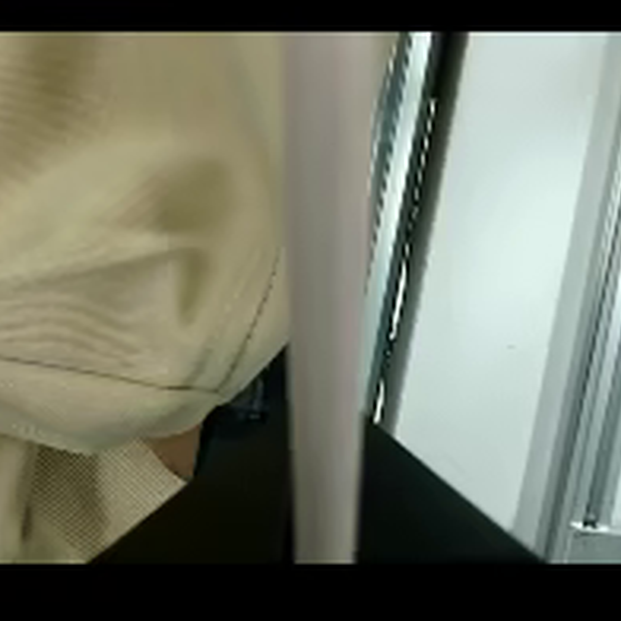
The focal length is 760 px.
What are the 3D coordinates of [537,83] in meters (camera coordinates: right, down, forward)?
(0.087, -0.088, 0.295)

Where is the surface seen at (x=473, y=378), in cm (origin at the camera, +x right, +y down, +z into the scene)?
(6.4, 2.7, 30.2)

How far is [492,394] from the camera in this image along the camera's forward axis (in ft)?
1.000

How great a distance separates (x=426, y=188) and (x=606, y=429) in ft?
0.408

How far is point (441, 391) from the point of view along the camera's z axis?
29.9 centimetres

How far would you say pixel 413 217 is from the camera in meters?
0.289

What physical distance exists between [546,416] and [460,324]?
0.055 metres

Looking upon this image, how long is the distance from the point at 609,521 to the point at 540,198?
5.27 inches

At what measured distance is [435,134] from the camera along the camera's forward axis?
0.288 metres

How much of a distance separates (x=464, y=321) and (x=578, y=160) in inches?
3.12

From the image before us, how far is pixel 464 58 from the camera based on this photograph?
287mm

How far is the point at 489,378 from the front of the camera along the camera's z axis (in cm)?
30.4

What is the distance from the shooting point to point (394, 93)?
0.283m

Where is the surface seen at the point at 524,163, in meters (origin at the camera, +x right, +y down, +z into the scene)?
(0.083, -0.057, 0.298)

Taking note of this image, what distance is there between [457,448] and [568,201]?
0.354 ft

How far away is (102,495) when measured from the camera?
0.240m

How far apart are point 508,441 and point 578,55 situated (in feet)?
0.508

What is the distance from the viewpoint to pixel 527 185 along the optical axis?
0.299 meters
